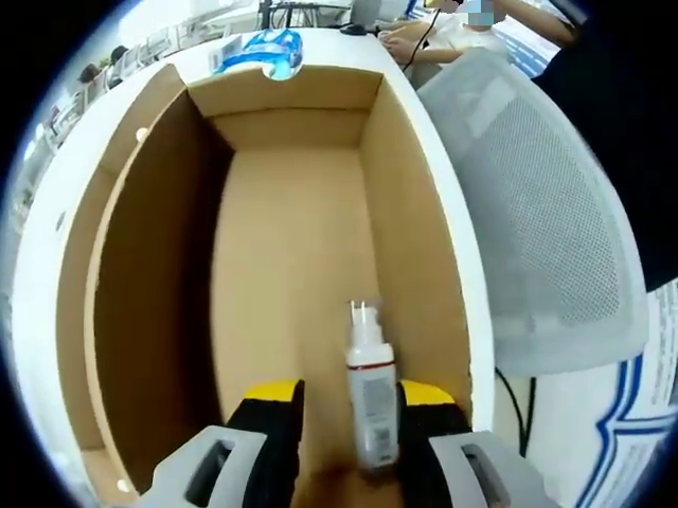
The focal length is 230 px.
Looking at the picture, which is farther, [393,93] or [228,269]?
[228,269]

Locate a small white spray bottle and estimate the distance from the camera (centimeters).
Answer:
(371,397), 11.5 centimeters

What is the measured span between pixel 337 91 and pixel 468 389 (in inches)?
8.08

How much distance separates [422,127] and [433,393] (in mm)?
134

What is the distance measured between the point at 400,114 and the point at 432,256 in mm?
89

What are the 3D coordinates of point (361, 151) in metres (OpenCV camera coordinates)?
(0.010, -0.121, 0.189)

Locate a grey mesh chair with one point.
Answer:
(540, 212)

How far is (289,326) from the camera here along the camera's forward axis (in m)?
0.15

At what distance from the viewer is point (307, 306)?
0.501ft

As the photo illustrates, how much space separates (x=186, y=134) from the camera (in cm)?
10.7

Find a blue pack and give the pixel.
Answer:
(265, 52)

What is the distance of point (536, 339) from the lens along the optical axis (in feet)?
0.51

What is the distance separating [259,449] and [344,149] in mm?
231

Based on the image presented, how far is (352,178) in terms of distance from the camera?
18.8 cm

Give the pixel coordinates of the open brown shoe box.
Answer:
[159,318]

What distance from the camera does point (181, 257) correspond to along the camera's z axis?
4.87 inches

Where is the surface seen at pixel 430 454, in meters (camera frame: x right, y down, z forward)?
(0.024, 0.054, 0.050)

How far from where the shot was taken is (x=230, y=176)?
0.17 meters

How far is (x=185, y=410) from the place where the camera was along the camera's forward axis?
0.10 m

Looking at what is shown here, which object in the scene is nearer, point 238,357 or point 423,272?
point 423,272

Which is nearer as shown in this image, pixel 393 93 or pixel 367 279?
pixel 393 93
